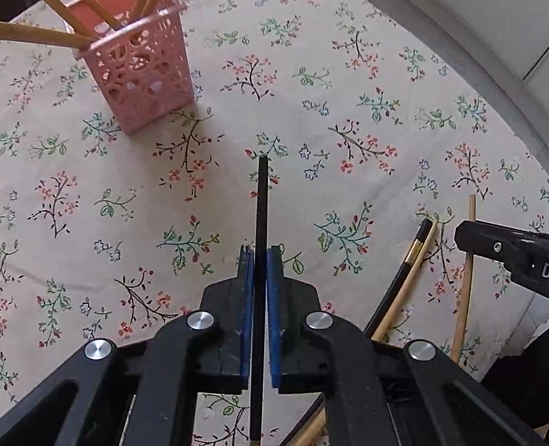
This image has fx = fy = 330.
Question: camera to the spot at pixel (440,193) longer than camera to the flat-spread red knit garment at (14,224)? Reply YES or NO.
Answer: No flat-spread red knit garment in view, so I can't say.

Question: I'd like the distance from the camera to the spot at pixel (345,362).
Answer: I'd say 0.070 metres.

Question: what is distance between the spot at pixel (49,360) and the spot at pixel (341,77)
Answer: That's roughly 0.343 metres.

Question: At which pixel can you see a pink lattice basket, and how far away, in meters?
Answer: (148,79), 0.208 metres

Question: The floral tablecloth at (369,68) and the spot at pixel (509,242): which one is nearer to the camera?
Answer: The nearer one is the spot at pixel (509,242).

